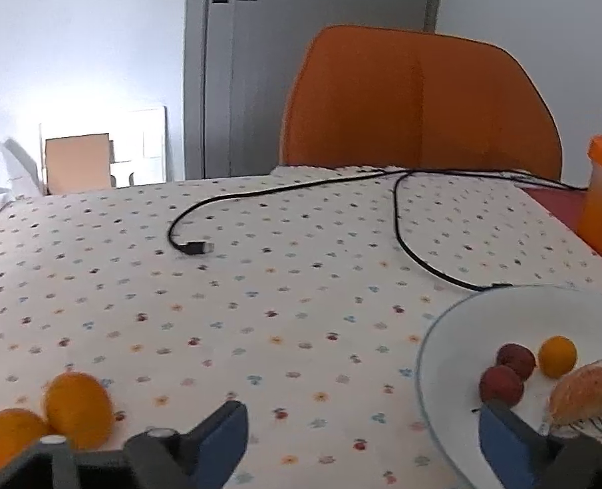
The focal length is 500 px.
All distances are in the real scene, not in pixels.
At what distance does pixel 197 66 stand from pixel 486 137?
1.121 m

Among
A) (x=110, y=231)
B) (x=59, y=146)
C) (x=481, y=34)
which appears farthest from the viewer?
(x=59, y=146)

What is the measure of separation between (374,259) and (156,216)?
208 mm

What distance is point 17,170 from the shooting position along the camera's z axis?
1.430m

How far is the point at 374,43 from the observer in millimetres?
740

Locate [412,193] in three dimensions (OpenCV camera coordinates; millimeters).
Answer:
(119, -57, 526)

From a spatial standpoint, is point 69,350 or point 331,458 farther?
point 69,350

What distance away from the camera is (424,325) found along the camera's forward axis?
1.065 feet

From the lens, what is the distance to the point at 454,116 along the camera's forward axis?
0.779 m

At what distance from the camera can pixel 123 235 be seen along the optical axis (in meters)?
0.420

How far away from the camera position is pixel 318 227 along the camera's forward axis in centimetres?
44.7

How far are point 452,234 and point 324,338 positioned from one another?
0.197 meters

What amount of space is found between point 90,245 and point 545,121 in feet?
2.331

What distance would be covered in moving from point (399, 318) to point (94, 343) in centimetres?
20.4

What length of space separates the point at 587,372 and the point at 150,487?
230 mm

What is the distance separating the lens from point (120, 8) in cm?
143.1

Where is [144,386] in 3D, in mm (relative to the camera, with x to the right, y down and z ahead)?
(-91, 79, 266)

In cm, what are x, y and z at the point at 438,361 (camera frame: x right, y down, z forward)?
(7.1, 6.0, 24.5)

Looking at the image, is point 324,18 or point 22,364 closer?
point 22,364

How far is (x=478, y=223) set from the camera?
1.544 feet

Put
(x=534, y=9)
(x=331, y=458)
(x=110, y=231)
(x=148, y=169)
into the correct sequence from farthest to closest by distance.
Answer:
1. (x=148, y=169)
2. (x=534, y=9)
3. (x=110, y=231)
4. (x=331, y=458)

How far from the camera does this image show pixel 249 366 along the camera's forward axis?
28.3 cm

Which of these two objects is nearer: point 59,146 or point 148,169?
point 59,146
